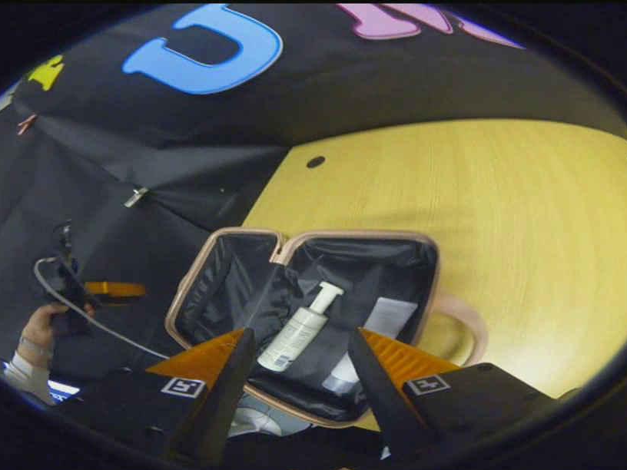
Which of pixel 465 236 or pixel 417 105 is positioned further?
pixel 417 105

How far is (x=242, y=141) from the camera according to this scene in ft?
1.632

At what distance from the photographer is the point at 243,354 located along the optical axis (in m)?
0.106

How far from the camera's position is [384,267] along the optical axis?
313 mm

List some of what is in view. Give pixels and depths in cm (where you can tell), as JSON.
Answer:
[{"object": "yellow table", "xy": [508, 200]}, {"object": "flat white packet", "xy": [391, 316], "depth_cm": 27.1}, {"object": "white pump bottle", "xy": [299, 329], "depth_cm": 29.8}, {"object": "pink-rimmed suitcase", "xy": [427, 269]}]

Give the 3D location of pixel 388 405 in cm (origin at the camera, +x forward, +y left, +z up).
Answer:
(6.2, -3.3, -7.5)

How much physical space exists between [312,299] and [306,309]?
0.092 feet

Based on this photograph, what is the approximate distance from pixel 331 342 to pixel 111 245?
0.707 m

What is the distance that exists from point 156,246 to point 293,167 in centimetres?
50.5

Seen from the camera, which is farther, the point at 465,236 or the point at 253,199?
the point at 253,199

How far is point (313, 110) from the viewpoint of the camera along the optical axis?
0.477m

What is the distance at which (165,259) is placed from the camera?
0.666 metres

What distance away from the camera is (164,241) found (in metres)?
0.618

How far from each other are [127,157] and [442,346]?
2.419 ft

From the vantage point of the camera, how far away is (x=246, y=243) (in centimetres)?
39.5

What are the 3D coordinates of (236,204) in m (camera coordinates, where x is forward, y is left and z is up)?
(0.664, 0.227, 0.106)

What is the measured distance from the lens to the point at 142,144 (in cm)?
38.8

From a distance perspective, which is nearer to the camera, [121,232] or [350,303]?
[350,303]
